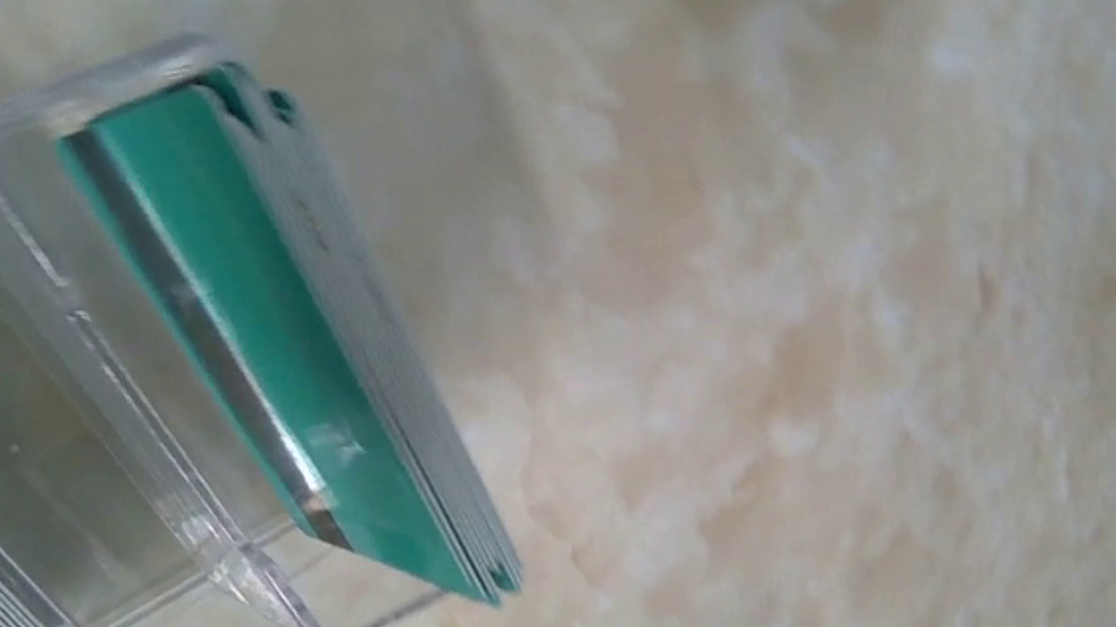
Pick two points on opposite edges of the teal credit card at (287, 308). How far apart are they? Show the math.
True size ~ 8.9 cm
Endpoints: (153, 95), (470, 597)
Size in the image = sqrt((470 - 153)**2 + (597 - 95)**2) = 594 px
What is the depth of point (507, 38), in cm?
18.6
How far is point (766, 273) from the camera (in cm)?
24.9
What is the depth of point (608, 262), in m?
0.219
